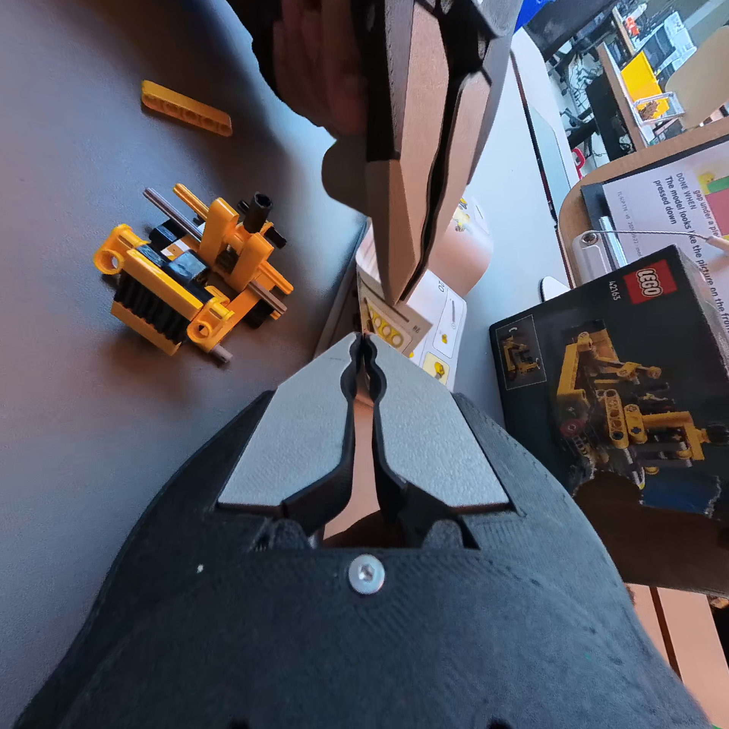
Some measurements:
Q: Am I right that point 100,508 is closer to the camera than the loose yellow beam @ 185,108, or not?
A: yes
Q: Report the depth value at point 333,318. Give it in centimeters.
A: 17.5
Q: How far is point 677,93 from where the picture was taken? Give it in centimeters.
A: 143.6
